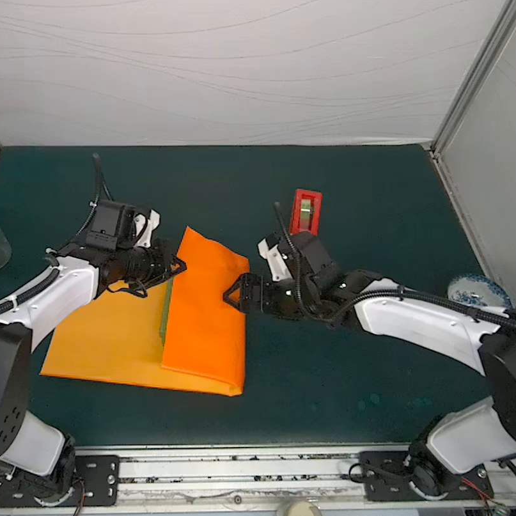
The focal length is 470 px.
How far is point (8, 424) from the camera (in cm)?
45.9
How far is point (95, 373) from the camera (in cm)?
86.6
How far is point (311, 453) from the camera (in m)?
0.789
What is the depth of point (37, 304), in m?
0.528
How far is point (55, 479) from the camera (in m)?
0.665
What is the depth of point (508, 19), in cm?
97.7
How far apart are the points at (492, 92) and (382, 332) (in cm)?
76.1
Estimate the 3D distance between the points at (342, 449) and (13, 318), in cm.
61.2
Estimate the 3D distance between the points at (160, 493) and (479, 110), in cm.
107.0
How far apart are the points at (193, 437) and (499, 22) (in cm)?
103.6
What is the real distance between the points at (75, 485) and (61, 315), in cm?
35.6
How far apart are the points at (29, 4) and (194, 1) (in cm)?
34.3
